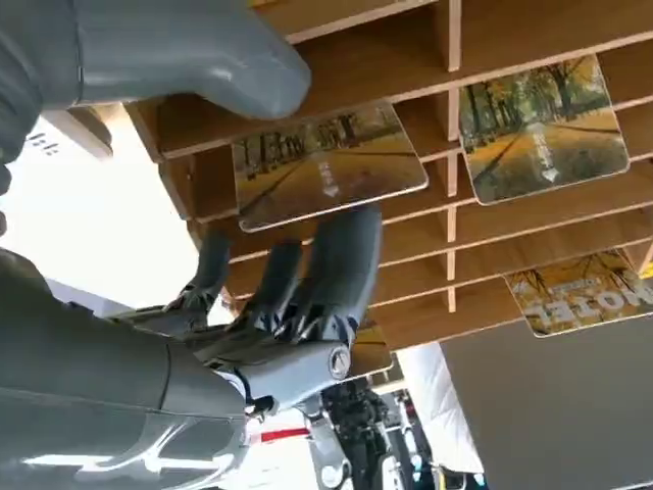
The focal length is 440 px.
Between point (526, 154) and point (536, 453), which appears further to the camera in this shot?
point (536, 453)

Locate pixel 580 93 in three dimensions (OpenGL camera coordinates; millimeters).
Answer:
(89, 53, -158)

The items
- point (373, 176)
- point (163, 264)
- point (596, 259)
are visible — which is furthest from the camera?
point (163, 264)

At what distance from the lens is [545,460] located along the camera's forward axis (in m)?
0.308

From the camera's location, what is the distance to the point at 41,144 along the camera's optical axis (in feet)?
0.623

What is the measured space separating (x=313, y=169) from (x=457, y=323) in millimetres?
138

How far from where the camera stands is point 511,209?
0.650 feet

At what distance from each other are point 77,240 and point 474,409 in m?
0.326

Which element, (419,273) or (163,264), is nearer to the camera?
(419,273)

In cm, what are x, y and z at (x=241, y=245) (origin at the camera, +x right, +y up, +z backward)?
(-3.5, 0.0, -17.9)

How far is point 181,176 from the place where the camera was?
15.9 centimetres

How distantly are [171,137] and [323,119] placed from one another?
0.050 meters

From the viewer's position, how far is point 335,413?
1.982m

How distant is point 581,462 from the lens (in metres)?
0.303

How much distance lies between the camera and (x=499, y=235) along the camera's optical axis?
195 millimetres

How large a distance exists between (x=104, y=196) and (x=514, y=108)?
248 mm

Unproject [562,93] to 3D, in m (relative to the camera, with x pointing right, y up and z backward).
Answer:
(0.083, 0.054, -0.158)

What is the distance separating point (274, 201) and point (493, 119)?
8.7cm

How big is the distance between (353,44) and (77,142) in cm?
13.2

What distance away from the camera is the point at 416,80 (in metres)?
0.144

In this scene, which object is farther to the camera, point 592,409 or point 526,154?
point 592,409

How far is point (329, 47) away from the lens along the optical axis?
0.154 m

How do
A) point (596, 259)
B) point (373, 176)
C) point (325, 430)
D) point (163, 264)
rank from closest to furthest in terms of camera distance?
point (373, 176)
point (596, 259)
point (163, 264)
point (325, 430)
